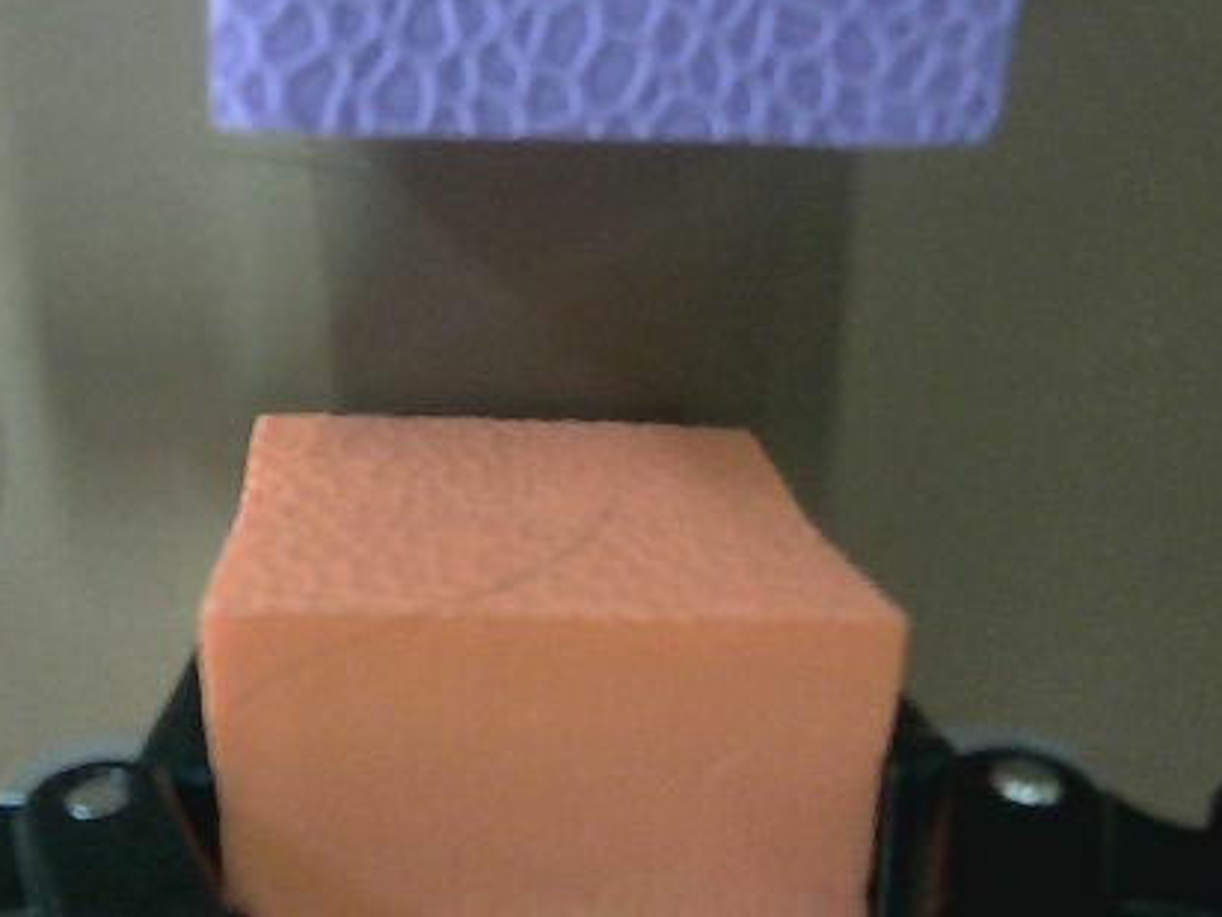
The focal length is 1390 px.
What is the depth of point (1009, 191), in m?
0.166
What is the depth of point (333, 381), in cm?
17.2
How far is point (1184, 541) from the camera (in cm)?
17.6
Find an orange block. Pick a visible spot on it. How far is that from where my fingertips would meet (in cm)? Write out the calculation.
Where the fingertips would meet: at (517, 655), depth ≈ 15.9 cm
Orange block: at (550, 681), depth ≈ 11.5 cm
Forward = object depth - fingertip depth = 11.5 - 15.9 = -4.4 cm
Right of the fingertips ≈ 0.0 cm
Down from the fingertips ≈ -0.9 cm
Straight-line distance = sqrt(forward^2 + right^2 + down^2) = sqrt((-4.4)^2 + 0.0^2 + (-0.9)^2) = 4.5 cm
